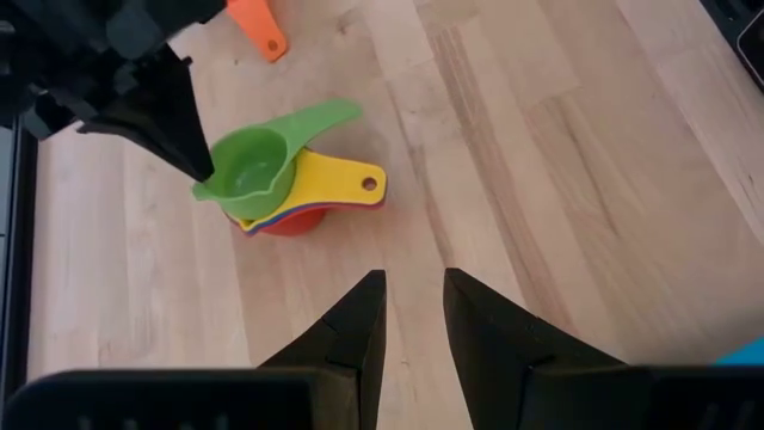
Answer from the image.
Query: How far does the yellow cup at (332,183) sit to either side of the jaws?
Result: 0.048 m left
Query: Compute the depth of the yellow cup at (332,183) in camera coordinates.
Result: around 0.278 m
